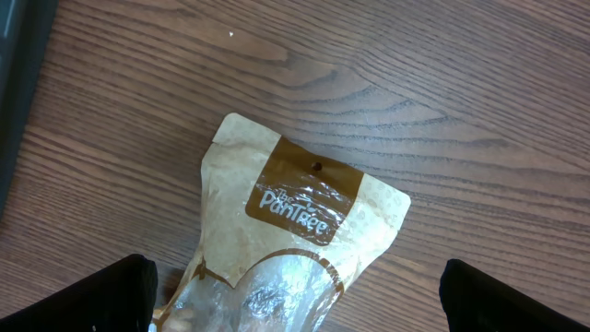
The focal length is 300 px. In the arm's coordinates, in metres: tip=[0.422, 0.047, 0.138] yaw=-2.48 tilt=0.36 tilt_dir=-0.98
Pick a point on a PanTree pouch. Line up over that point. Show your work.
PanTree pouch: at (301, 217)
Spot straight below the gripper: (290, 197)
Gap right in the picture ≈ 0.009 m
Gap up in the picture ≈ -0.015 m
Picture right, in the arm's axes = (cos(yaw), sin(yaw)) = (cos(-2.48), sin(-2.48)) = (-0.789, -0.614)
Picture up, in the arm's axes = (-sin(yaw), cos(yaw)) = (0.614, -0.789)
Move = gap right × picture right + gap up × picture up = 0.009 × (-0.789, -0.614) + (-0.015) × (0.614, -0.789) = (-0.016, 0.006) m
New position = tip + move = (0.422, 0.047) + (-0.016, 0.006) = (0.406, 0.053) m
Distance to move = √((-0.016)² + 0.006²) = 0.017 m
Already lined up (within 0.02 m)? 0.017 < 0.02, so yes
